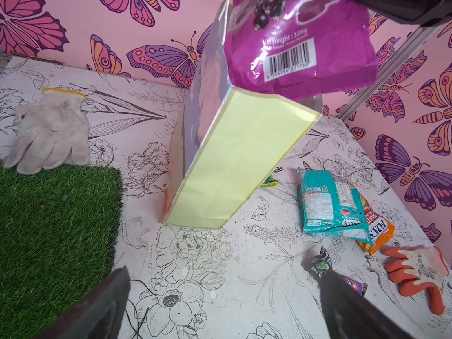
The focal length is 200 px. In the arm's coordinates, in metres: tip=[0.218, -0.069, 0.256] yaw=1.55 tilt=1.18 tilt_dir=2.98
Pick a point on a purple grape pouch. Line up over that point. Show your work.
Purple grape pouch: pixel (298, 48)
Going straight down, the gripper lands at: (163, 323)
Error right in the image ≈ 0.057 m
Error up in the image ≈ 0.175 m
Image right, in the arm's axes = (cos(yaw), sin(yaw)) = (cos(1.55), sin(1.55)) = (0.021, 1.000)
Image up, in the arm's axes = (-sin(yaw), cos(yaw)) = (-1.000, 0.021)
Move = error right × image right + error up × image up = 0.057 × (0.021, 1.000) + 0.175 × (-1.000, 0.021) = (-0.174, 0.061) m
New position = tip + move = (0.218, -0.069) + (-0.174, 0.061) = (0.044, -0.008) m
Length of the move = √((-0.174)² + 0.061²) = 0.184 m
Lined up already (within 0.02 m)? 0.184 ≥ 0.02, so no
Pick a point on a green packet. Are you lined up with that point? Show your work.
Green packet: pixel (331, 210)
Going straight down, the gripper lands at: (163, 323)
Error right in the image ≈ 0.330 m
Error up in the image ≈ 0.193 m
Image right, in the arm's axes = (cos(yaw), sin(yaw)) = (cos(1.55), sin(1.55)) = (0.021, 1.000)
Image up, in the arm's axes = (-sin(yaw), cos(yaw)) = (-1.000, 0.021)
Move = error right × image right + error up × image up = 0.330 × (0.021, 1.000) + 0.193 × (-1.000, 0.021) = (-0.186, 0.334) m
New position = tip + move = (0.218, -0.069) + (-0.186, 0.334) = (0.032, 0.265) m
Length of the move = √((-0.186)² + 0.334²) = 0.382 m
Lined up (within 0.02 m)? 0.382 ≥ 0.02, so no
